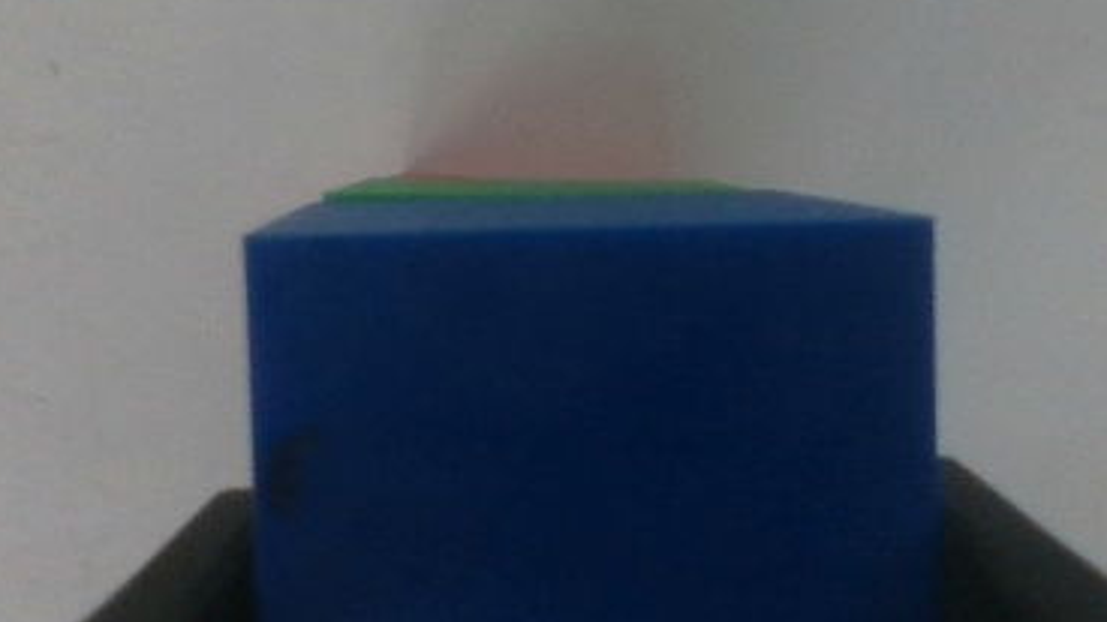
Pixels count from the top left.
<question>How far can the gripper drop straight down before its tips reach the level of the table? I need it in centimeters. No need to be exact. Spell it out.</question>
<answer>Thirteen centimetres.</answer>
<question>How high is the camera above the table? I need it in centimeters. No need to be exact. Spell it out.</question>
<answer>Twenty-five centimetres.</answer>
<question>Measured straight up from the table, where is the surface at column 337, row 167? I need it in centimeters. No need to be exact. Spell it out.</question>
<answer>Zero centimetres.</answer>
